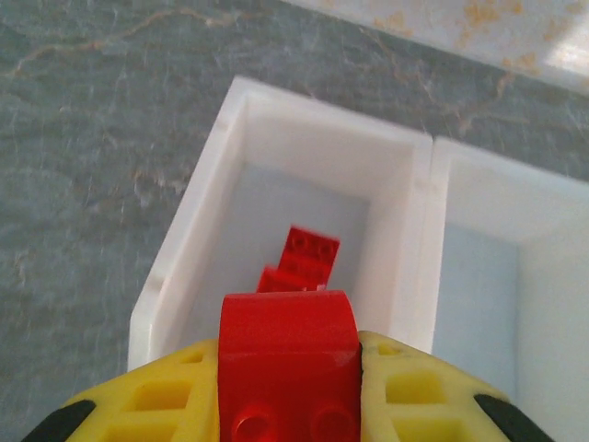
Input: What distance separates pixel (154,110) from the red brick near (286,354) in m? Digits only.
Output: 0.255
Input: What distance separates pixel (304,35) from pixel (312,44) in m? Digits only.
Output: 0.013
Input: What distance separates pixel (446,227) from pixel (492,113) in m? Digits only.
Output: 0.137
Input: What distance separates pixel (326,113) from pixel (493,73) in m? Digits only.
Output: 0.243
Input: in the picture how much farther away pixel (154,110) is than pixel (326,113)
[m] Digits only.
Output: 0.074
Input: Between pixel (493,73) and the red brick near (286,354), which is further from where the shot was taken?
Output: pixel (493,73)
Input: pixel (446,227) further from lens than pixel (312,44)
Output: no
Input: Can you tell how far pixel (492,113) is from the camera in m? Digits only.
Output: 0.329
